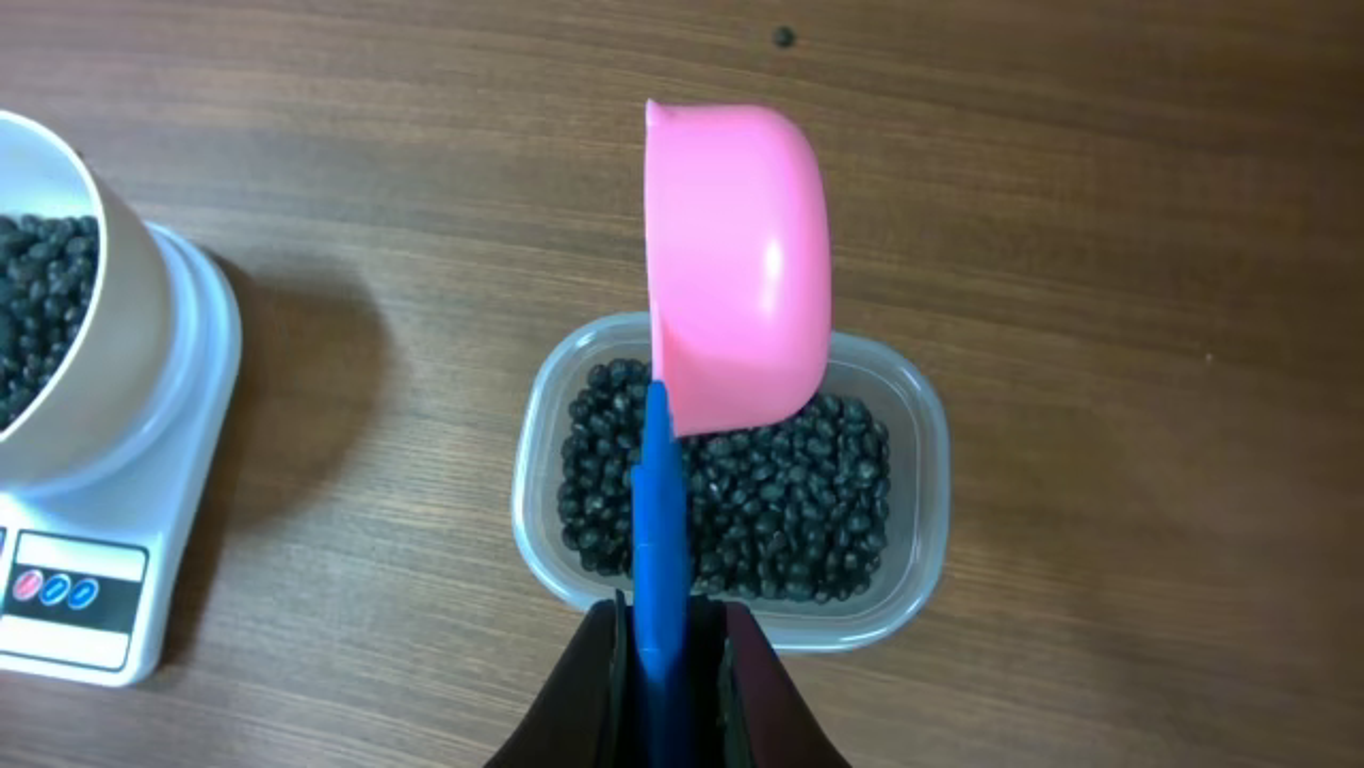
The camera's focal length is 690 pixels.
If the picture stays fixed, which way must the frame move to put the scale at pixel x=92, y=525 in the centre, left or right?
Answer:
Left
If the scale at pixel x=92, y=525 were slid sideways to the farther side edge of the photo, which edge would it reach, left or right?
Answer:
Right
